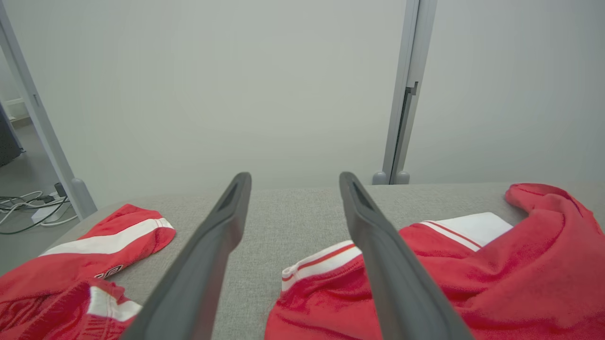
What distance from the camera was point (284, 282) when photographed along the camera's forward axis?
0.208m

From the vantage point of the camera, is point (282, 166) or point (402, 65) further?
point (282, 166)

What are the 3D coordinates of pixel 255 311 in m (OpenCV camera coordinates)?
(-0.042, 0.133, 0.206)

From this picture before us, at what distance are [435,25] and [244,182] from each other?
63.8 centimetres

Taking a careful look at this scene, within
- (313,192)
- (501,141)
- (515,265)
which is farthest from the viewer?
(501,141)

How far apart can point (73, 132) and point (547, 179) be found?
1450 millimetres

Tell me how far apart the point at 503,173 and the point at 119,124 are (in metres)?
1.140

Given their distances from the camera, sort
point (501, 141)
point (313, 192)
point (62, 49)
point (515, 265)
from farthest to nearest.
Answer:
1. point (501, 141)
2. point (62, 49)
3. point (313, 192)
4. point (515, 265)

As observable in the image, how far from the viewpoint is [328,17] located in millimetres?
521

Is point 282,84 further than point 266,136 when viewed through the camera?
No

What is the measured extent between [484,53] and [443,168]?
0.319 metres

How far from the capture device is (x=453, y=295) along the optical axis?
0.172 m

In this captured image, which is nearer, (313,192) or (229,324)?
(229,324)

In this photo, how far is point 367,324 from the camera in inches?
6.79

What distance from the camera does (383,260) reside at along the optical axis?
6.6 centimetres

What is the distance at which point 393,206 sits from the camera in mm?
348

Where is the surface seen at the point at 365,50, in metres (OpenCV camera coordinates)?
(0.152, -0.274, 0.551)

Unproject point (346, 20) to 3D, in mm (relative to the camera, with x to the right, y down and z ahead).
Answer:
(100, -332, 522)

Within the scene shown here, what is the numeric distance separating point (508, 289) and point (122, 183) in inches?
36.01

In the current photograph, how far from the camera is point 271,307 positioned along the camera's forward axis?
0.210 meters

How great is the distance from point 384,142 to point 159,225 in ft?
1.865

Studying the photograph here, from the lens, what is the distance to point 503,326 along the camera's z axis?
0.161 meters

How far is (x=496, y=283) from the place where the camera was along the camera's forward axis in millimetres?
174
